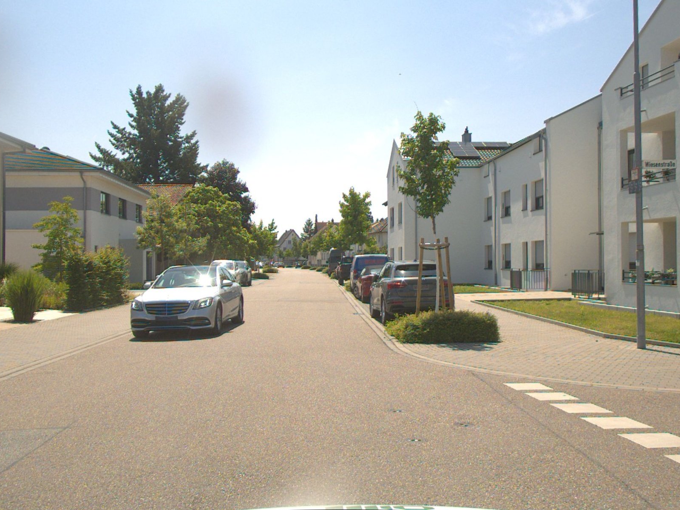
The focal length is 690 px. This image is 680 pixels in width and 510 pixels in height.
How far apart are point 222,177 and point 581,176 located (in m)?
53.1

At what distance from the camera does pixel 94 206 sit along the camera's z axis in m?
38.7

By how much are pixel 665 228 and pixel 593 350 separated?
12.8 meters

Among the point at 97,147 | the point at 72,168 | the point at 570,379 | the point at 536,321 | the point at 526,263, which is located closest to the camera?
the point at 570,379

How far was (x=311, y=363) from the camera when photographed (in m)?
10.7

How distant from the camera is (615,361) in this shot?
1057 centimetres

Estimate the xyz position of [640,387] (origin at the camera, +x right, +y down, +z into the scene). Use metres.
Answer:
(3.78, 1.59, 8.63)

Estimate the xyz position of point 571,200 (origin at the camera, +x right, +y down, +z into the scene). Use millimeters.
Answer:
(10799, -2406, 31897)

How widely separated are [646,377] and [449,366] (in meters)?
2.71

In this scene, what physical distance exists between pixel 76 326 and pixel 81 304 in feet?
16.2

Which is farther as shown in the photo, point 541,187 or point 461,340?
point 541,187

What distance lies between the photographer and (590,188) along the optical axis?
105 ft

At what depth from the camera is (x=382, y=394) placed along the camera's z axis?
7.89 meters

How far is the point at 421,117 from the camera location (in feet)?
48.6

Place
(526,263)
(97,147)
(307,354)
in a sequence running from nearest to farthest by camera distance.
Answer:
(307,354) < (526,263) < (97,147)

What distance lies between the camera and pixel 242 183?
79.7 metres

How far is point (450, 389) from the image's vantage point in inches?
327

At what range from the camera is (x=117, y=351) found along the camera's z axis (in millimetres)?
12786

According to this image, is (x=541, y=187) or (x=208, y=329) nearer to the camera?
(x=208, y=329)

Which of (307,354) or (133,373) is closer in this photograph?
(133,373)

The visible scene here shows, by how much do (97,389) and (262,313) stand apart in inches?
540

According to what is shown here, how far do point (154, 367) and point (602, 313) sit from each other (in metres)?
12.9

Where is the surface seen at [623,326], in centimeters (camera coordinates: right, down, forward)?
(659, 158, 1595)
